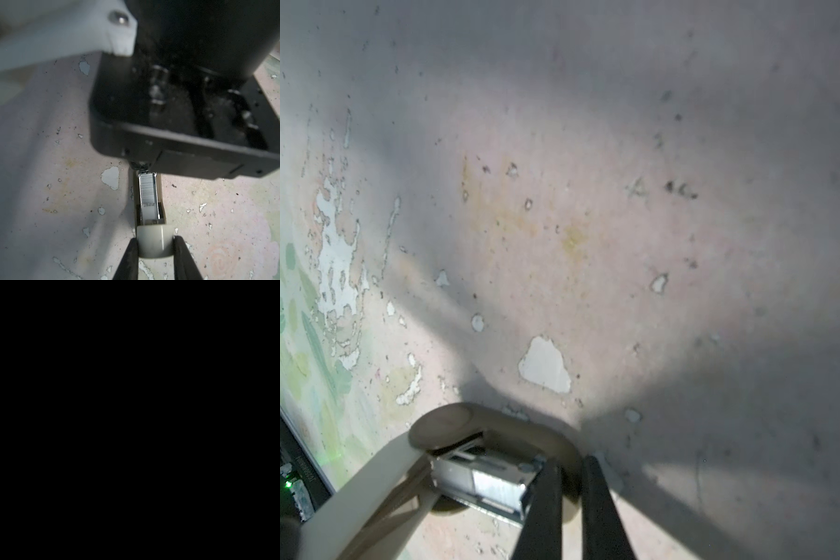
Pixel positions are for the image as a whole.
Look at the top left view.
The spot at column 48, row 124 — depth, in cm? Roughly is fine.
Answer: From the lens, the spot at column 48, row 124 is about 16 centimeters away.
What's the depth of the spot at column 53, row 227 in this frame, in cm? Roughly is fine.
Answer: The camera is separated from the spot at column 53, row 227 by 15 centimeters.
What's the distance from my viewpoint to the spot at column 35, row 140, in cm? Roughly is fine.
Answer: The depth of the spot at column 35, row 140 is 16 centimeters.
What's the range from the camera to the spot at column 225, row 188, in cm? Roughly is fine.
Answer: The spot at column 225, row 188 sits 16 centimeters from the camera.
